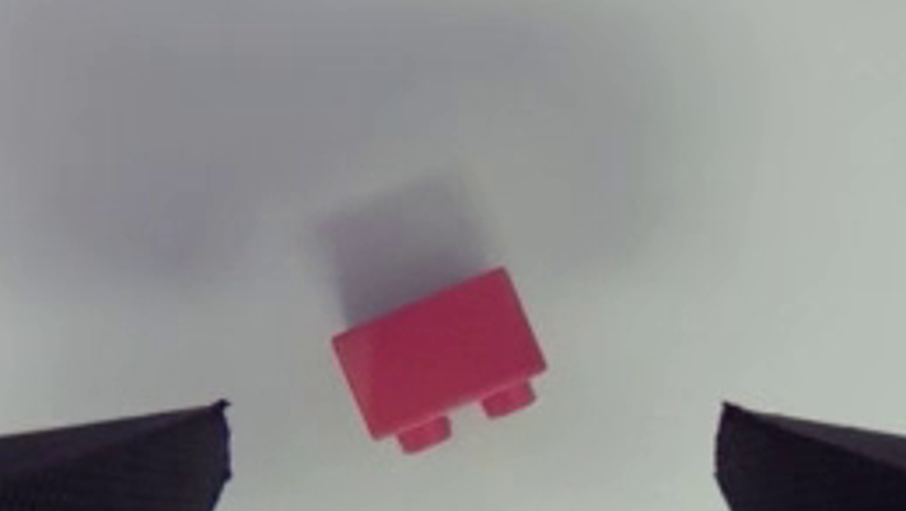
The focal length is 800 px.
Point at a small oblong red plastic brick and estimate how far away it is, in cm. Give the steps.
Location: (442, 362)
Endpoints: (354, 401), (531, 327)
Span in the image = √((531 − 354)² + (401 − 327)²) = 192 px
True span ≈ 3.2 cm
Depth = focal length × true span ÷ span in the image = 800 × 3.2 ÷ 192 = 13.3 cm
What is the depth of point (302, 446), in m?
0.16
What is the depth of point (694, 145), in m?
0.17
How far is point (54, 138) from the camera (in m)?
0.16
